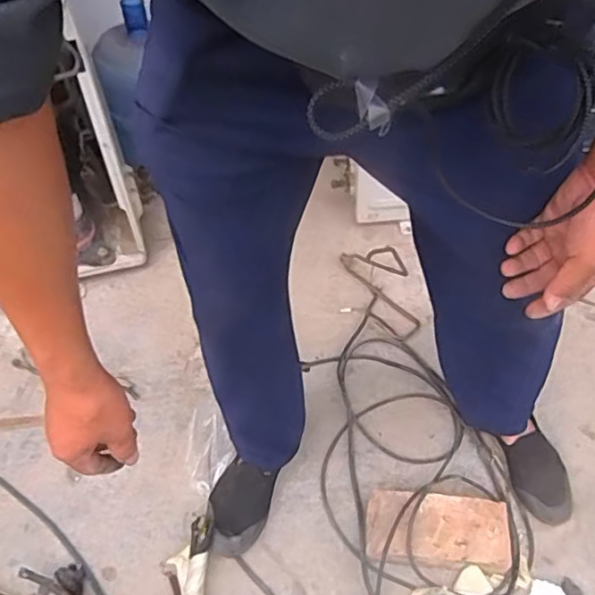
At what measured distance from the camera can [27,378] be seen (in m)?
1.29

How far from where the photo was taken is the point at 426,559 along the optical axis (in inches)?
37.38

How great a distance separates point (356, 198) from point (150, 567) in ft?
3.18

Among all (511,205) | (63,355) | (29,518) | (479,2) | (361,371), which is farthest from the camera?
(361,371)

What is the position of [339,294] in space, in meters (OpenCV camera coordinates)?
(0.107, -0.005, 1.438)

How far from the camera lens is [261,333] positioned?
0.73m

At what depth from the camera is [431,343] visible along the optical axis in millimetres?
1303

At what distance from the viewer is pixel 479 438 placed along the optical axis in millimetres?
1123

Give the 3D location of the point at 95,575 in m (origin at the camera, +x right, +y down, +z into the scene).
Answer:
(-0.346, 0.479, 0.991)

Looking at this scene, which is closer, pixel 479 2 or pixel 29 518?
pixel 479 2

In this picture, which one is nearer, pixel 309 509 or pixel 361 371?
pixel 309 509

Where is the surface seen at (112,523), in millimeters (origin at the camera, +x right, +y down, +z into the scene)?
(-340, 417, 1068)

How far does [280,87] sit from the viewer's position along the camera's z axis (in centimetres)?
54.2

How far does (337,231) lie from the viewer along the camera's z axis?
154.8 cm

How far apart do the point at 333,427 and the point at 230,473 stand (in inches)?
8.76

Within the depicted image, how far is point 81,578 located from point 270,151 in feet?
2.68

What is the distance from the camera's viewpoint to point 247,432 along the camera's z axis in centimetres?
90.5

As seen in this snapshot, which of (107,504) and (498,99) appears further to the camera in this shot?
(107,504)

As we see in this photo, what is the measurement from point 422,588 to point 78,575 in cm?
58.3

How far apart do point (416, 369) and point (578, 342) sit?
393 millimetres

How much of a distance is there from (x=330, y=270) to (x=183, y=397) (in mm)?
495

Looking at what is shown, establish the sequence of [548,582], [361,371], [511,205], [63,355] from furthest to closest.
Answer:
[361,371], [548,582], [511,205], [63,355]

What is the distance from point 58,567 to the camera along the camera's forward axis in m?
1.00
